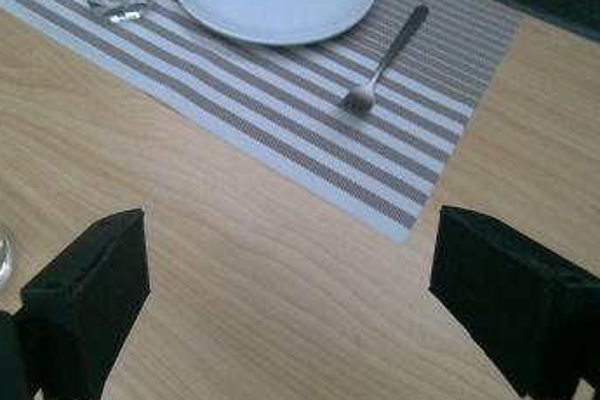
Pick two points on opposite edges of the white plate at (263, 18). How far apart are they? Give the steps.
Real span ≈ 14.9 cm
Opposite edges: (195, 19), (360, 19)
Span in the image = 360 − 195 = 165 px
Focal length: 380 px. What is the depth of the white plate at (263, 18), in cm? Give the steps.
Distance = focal length × real span / span in the image = 380 × 14.9 / 165 = 34.3 cm
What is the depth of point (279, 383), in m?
0.224
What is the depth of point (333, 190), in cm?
28.2
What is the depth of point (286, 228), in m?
0.267
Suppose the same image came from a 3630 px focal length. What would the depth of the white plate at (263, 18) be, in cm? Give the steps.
Distance = focal length × real span / span in the image = 3630 × 14.9 / 165 = 327.8 cm
